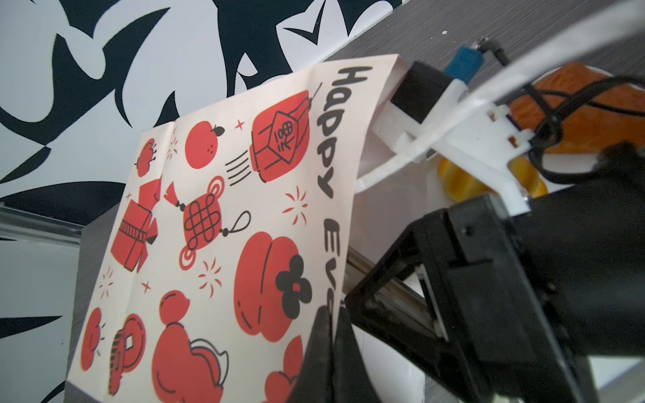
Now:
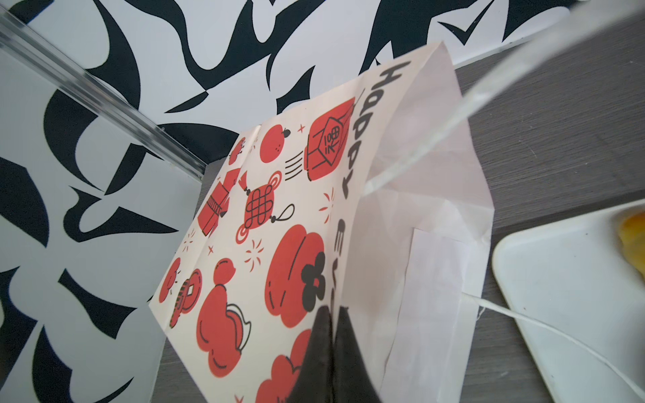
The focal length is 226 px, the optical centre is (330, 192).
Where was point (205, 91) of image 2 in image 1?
[44, 146]
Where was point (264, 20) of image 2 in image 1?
[89, 55]
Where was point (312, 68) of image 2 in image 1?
[173, 93]
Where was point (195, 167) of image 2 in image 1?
[68, 235]
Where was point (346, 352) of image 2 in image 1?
on the gripper
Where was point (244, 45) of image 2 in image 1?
[74, 87]
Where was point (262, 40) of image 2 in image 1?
[97, 77]
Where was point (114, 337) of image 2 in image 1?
out of view
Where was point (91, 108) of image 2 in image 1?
out of view
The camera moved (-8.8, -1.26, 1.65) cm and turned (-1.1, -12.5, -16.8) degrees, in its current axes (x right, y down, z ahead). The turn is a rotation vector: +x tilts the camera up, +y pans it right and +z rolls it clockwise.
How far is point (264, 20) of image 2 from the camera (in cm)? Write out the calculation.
In image 1: (89, 55)
Lens distortion: small, but non-square pixels can throw off triangulation
Depth by eye ~ 33.3 cm
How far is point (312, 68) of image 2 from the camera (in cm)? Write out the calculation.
In image 1: (173, 93)
Lens distortion: small, but non-square pixels can throw off triangulation
Depth by eye ~ 39.4 cm
